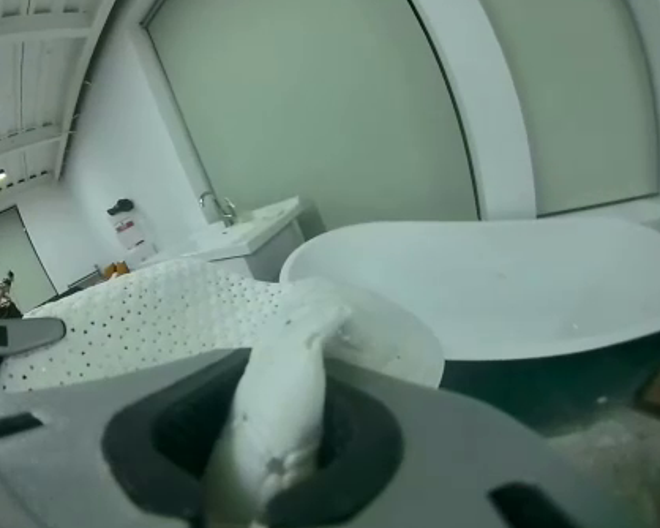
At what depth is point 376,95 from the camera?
93.7 centimetres

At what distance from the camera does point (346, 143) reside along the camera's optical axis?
1096 mm

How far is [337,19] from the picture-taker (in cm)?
77.5

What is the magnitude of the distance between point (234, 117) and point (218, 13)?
666 millimetres

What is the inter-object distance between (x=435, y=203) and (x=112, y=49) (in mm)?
2578

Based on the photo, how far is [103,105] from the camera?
123.2cm

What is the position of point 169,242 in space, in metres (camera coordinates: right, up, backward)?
(-1.436, 0.167, -1.822)

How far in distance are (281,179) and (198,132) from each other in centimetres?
73.4

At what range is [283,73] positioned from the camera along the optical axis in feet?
3.191

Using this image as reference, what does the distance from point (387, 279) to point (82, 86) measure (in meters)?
3.295

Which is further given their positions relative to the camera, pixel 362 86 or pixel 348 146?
pixel 348 146

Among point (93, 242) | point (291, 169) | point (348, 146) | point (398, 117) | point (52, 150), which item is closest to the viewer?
point (398, 117)

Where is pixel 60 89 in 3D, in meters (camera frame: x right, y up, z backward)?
(-2.625, 1.763, -0.997)

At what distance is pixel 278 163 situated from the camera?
1263 mm

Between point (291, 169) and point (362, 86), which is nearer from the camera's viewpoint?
point (362, 86)

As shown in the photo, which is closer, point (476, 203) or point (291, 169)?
point (476, 203)

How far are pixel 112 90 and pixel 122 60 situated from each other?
328 millimetres

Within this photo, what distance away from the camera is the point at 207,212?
1478 mm

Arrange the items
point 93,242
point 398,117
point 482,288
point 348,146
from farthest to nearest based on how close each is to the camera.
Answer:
point 93,242, point 348,146, point 398,117, point 482,288

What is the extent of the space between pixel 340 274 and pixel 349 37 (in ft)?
3.427

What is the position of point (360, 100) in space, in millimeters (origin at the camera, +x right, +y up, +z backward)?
(178, 736, -967)

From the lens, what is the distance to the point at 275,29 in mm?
845

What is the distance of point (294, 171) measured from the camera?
1.260m
